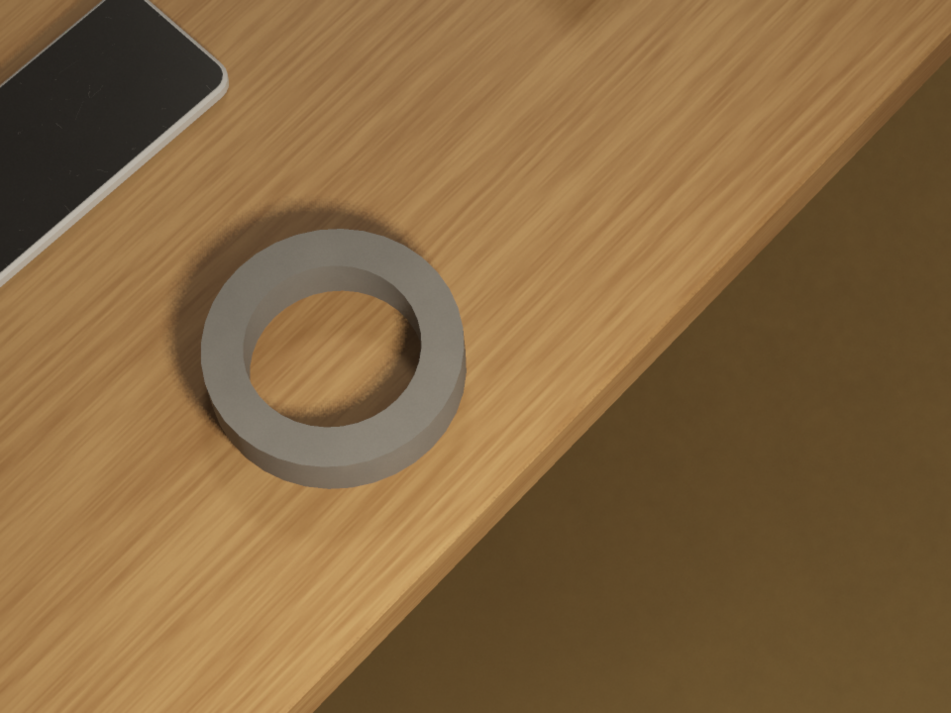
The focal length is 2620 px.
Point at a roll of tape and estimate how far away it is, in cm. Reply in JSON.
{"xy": [305, 277], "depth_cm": 113.3}
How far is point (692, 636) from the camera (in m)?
2.01
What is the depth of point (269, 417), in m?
1.10
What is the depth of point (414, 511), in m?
1.10
